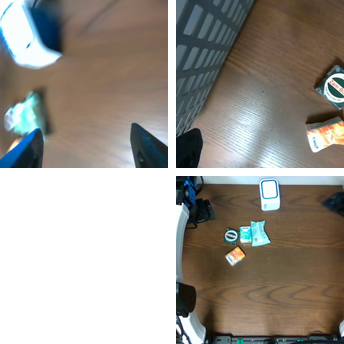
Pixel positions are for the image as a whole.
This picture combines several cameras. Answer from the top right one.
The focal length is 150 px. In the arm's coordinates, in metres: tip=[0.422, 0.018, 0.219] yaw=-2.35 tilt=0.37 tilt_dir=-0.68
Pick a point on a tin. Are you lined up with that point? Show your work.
Tin: pixel (338, 87)
Spot straight below the gripper: (277, 90)
Offset right in the picture ≈ 0.115 m
Offset up in the picture ≈ 0.011 m
Picture right, in the arm's axes = (cos(yaw), sin(yaw)) = (cos(-2.35), sin(-2.35)) = (-0.703, -0.711)
Picture up, in the arm's axes = (-sin(yaw), cos(yaw)) = (0.711, -0.703)
Move = offset right × picture right + offset up × picture up = 0.115 × (-0.703, -0.711) + 0.011 × (0.711, -0.703) = (-0.073, -0.089) m
New position = tip + move = (0.422, 0.018) + (-0.073, -0.089) = (0.349, -0.071) m
Length of the move = √((-0.073)² + (-0.089)²) = 0.115 m
Lined up (within 0.02 m)? 0.115 ≥ 0.02, so no
